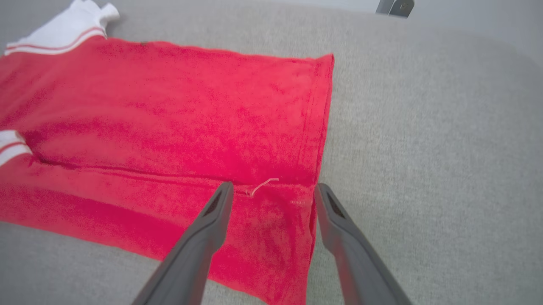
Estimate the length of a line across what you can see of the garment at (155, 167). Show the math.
Physical size ~ 22.6 cm
Edge pixels: (136, 253), (183, 46)
Size in pixels = sqrt((183 - 136)**2 + (253 - 46)**2) = 212 px
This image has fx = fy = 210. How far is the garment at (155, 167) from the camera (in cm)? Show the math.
Depth = focal length * physical size / size in pixels = 210 * 22.6 / 212 = 22.4 cm
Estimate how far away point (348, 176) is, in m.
0.195
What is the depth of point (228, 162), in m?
0.196
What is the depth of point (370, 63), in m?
0.246
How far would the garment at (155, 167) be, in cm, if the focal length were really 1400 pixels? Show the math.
Depth = focal length * physical size / size in pixels = 1400 * 22.6 / 212 = 149.2 cm
